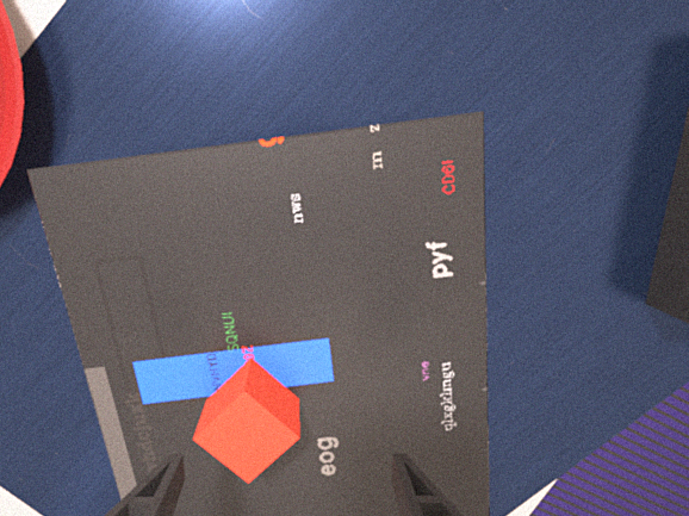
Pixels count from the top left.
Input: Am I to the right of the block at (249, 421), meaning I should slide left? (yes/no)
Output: Yes.
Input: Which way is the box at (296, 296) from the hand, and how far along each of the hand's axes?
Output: 0.002 metres to the right, then 0.040 metres up, then 0.044 metres forward.
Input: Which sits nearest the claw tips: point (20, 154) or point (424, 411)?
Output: Point (424, 411).
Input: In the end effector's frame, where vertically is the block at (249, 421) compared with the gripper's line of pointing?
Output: 0.004 metres up.
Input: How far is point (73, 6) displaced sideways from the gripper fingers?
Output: 0.100 metres to the left.
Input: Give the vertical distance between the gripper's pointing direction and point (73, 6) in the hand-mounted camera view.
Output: 0.155 metres up.
